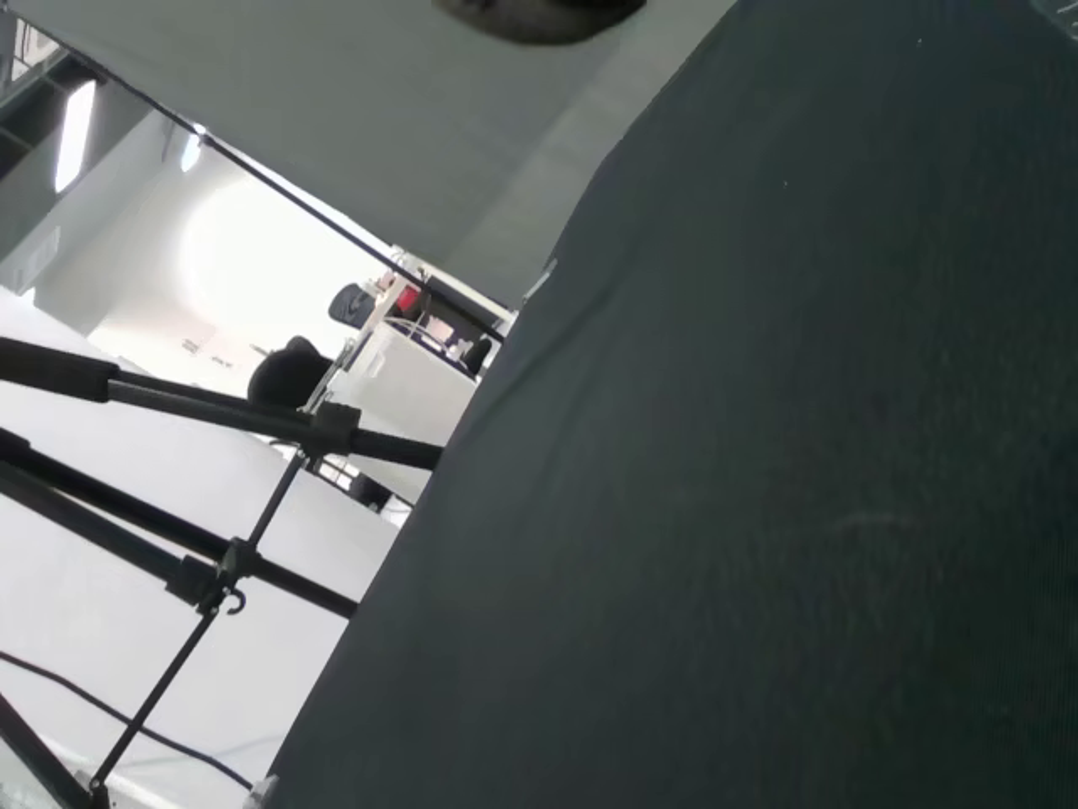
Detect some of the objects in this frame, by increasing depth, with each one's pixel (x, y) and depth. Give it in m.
black tripod: [123, 388], 0.723 m
white desk: [401, 388], 2.598 m
black office chair: [352, 305], 6.210 m
tube ceiling light: [78, 115], 6.867 m

